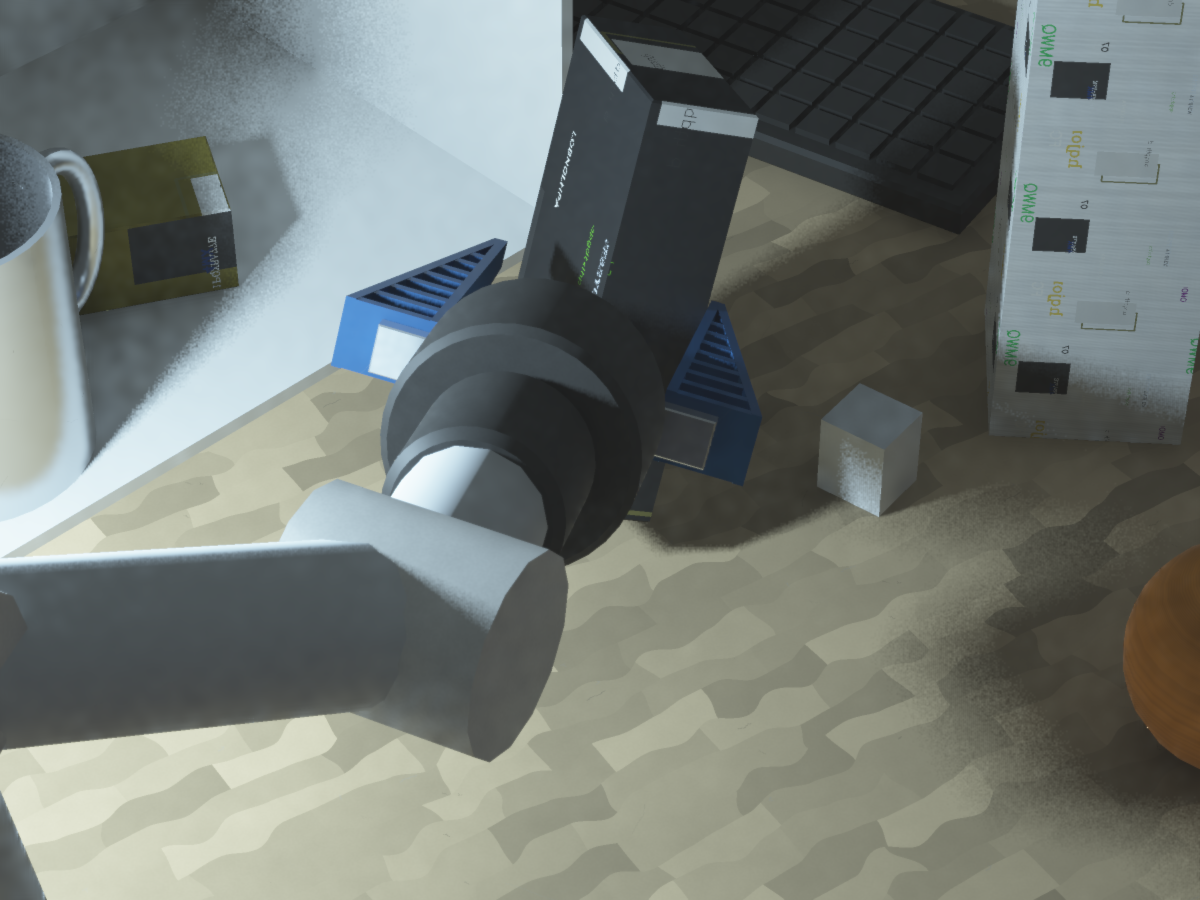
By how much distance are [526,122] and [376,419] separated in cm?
14.5

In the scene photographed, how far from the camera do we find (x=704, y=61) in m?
1.059

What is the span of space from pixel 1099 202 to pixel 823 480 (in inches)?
5.66

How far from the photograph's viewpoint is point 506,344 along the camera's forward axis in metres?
0.891

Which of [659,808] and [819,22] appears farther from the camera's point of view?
[819,22]

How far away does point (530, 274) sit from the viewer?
3.618ft

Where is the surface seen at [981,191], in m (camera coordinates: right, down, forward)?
(0.154, -0.104, 1.236)

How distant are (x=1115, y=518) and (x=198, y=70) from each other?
0.452m

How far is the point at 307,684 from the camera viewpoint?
2.438 ft

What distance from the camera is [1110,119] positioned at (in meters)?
1.043

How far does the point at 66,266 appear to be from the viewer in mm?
1071

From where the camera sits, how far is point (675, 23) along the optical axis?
131.8cm

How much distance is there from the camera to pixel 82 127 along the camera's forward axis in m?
1.280

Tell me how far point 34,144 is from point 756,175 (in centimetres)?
30.0

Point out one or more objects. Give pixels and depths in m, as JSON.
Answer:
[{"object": "block", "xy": [869, 449], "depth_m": 1.093}]

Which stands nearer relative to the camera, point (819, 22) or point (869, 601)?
point (869, 601)

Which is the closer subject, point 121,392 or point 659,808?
point 659,808

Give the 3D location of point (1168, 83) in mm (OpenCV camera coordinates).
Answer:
(192, -124, 1032)
